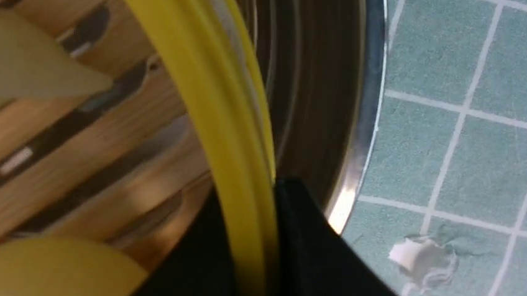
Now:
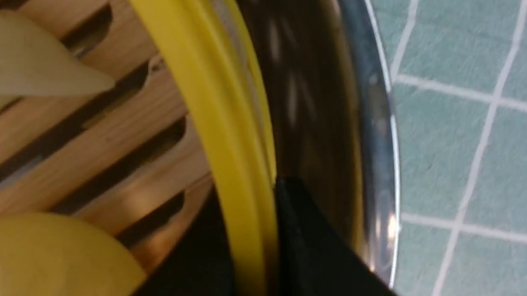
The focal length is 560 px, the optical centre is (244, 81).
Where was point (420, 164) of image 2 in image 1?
[432, 55]
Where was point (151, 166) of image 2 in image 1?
moved
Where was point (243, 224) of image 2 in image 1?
moved
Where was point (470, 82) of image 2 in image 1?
out of view
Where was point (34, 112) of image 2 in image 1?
moved
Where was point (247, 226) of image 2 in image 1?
moved
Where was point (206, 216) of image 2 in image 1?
on the gripper
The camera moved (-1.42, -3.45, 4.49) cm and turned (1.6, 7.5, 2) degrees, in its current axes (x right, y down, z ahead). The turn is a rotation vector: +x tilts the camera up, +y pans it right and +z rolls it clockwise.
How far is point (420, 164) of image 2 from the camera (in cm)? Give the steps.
Match in image 1: (432, 55)
Lens distortion: small
With the camera's turn undone = (432, 55) rotated by (-1.6, -7.5, -2) degrees = (353, 66)
Disparity in y = 66 - 164 = -98 px
Pixels from centre = 66 - 81 = -15 px
Depth = (focal length · move down - pixels from centre · move ahead) / disparity = (560 · (-3.45) - (-15) · 4.49) / (-98) = (-1932 - (-67.35)) / (-98) = -1864.65 / (-98) = 19.0 cm
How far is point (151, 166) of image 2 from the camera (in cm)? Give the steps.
Match in image 1: it moved, so can't triangulate
Estimated depth ≈ 12.6 cm
